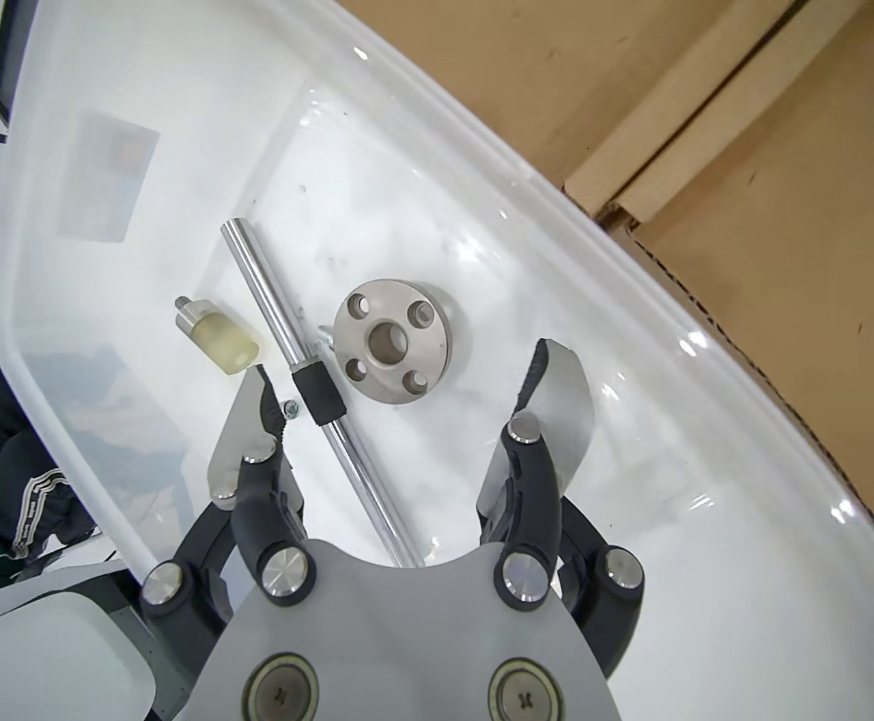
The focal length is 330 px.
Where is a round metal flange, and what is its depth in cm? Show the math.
Location: (392, 341)
Endpoints: (391, 280), (391, 403)
Size in the image = 403 - 280 = 123 px
True size ≈ 5.9 cm
Depth = focal length × true size / size in the image = 330 × 5.9 / 123 = 15.8 cm
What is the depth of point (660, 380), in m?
0.13
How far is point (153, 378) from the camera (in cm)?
24.8
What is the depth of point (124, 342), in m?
0.25
